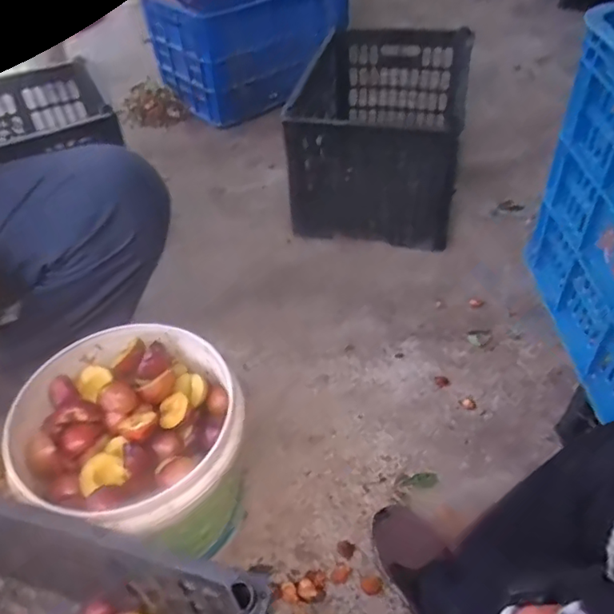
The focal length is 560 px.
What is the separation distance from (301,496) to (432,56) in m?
1.042

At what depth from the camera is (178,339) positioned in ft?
2.425

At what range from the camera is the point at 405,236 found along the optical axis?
45.94 inches

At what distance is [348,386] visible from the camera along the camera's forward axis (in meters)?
0.978

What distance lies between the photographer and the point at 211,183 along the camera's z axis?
1.441 m

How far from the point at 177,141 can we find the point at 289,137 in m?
0.650

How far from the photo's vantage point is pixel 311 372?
100.5 cm

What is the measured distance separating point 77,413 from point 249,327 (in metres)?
0.465

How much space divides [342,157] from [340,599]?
2.544 feet

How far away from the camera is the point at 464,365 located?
101.1 cm

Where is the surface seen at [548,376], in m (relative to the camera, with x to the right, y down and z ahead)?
(0.440, 0.128, 1.023)

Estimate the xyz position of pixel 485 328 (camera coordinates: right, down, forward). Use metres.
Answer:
(0.339, 0.042, 1.063)

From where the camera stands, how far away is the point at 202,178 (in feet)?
4.915

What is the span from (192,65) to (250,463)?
1145mm

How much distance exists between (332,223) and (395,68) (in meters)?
0.462

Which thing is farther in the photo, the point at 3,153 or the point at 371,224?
the point at 3,153

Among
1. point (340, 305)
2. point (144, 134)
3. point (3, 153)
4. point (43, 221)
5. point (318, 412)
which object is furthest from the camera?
point (144, 134)

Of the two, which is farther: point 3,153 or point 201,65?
point 201,65

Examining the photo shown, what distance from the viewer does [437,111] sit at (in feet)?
4.641

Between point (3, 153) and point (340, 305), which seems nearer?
point (340, 305)

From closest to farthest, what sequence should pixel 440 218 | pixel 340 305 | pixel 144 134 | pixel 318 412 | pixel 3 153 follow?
pixel 318 412
pixel 340 305
pixel 440 218
pixel 3 153
pixel 144 134

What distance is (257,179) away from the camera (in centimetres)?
147.3

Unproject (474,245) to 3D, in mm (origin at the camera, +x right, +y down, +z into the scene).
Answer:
(408, -149, 1364)
